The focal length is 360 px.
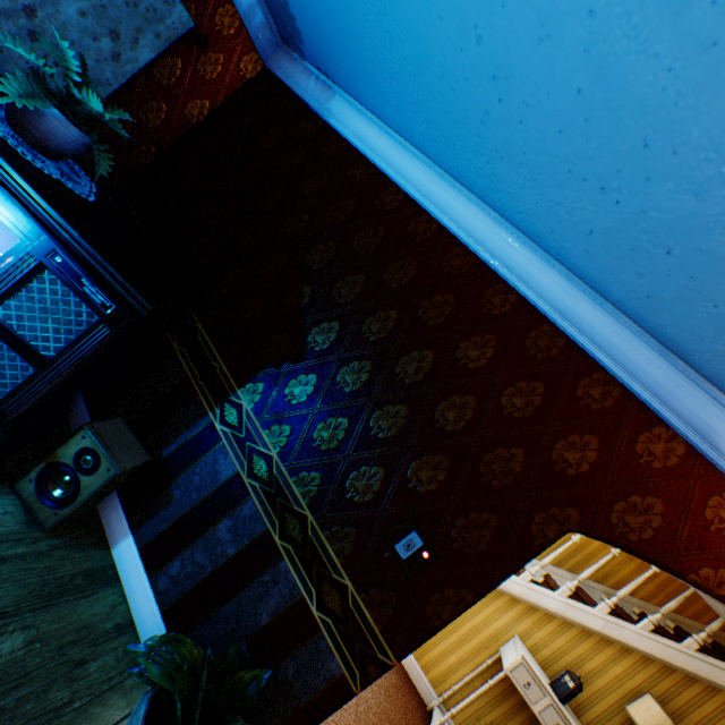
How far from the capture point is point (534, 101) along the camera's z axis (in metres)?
1.42

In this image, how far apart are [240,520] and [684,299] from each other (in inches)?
96.8

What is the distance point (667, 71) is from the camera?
99 cm

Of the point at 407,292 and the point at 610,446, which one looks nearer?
the point at 610,446

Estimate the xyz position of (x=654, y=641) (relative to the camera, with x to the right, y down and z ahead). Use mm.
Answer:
(3146, 3012, 3910)

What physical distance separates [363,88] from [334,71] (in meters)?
0.39

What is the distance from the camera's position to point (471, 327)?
214 cm

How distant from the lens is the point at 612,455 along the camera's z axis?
1.77 meters

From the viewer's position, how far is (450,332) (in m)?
2.16

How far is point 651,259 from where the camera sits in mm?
1456

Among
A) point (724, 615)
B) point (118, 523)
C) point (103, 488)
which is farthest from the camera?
point (724, 615)

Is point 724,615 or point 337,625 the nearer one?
point 337,625

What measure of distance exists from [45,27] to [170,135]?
1.00 m

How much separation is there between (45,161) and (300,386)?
1772 millimetres

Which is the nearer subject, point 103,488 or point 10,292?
point 10,292

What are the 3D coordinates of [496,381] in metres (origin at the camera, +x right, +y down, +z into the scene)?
(0.75, 0.10, 2.01)

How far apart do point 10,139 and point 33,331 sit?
0.89 meters

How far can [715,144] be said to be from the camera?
3.33ft

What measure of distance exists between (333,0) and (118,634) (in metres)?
3.82

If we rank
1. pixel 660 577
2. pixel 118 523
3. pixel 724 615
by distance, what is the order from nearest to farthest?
pixel 118 523 → pixel 724 615 → pixel 660 577

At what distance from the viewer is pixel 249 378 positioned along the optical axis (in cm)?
244

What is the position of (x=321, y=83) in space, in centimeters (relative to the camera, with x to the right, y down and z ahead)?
(-33, -226, 294)

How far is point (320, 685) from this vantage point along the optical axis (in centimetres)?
182
